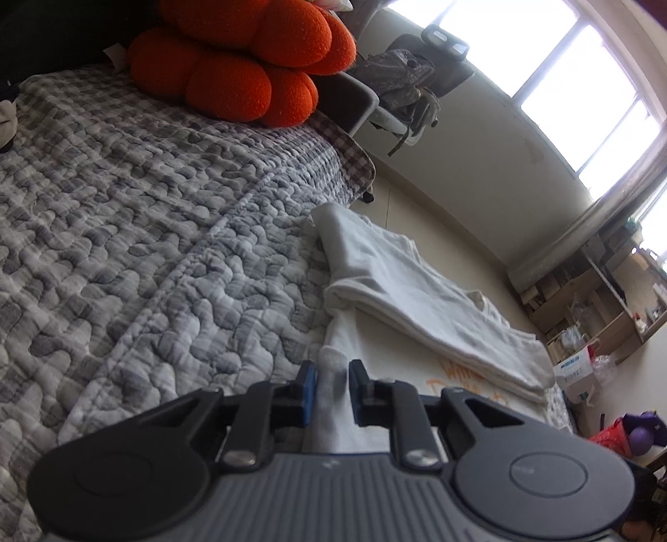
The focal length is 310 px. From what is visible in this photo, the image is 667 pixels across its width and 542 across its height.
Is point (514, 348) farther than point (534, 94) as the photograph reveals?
No

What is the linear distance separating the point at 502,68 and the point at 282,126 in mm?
2112

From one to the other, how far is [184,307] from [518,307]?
8.136 feet

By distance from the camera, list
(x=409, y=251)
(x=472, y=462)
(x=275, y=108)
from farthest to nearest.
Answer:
(x=275, y=108) → (x=409, y=251) → (x=472, y=462)

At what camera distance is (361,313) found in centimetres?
22.4

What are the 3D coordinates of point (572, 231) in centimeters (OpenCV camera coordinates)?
(185.9, -47.9, 181.9)

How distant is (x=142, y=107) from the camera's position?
0.305 meters

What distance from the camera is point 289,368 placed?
0.175m

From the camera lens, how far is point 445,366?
26.4 cm

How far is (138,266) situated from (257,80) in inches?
13.69

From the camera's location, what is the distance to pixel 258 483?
0.173 ft

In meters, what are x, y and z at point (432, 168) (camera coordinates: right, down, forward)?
(0.741, -0.906, 2.041)

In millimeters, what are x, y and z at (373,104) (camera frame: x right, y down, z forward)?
(98, -427, 606)

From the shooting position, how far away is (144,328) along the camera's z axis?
0.480 ft

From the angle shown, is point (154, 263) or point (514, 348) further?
point (514, 348)

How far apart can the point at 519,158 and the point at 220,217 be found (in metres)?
2.358

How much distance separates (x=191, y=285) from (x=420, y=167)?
7.262 feet

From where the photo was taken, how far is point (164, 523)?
0.038 m

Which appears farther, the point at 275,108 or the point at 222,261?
the point at 275,108

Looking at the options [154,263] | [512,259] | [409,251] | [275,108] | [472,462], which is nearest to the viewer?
[472,462]

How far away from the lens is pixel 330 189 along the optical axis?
1.775ft

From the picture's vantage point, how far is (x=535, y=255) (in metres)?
2.080

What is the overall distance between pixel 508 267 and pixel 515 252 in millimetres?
149
